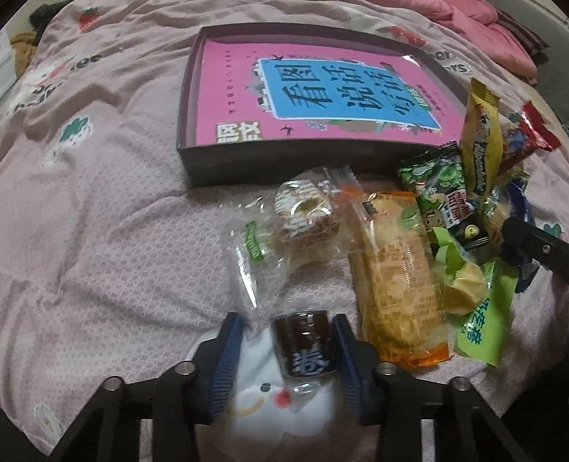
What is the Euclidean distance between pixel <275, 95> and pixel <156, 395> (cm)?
21.4

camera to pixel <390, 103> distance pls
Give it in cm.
20.9

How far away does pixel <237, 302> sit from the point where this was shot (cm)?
11.3

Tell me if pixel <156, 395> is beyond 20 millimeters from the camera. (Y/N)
Y

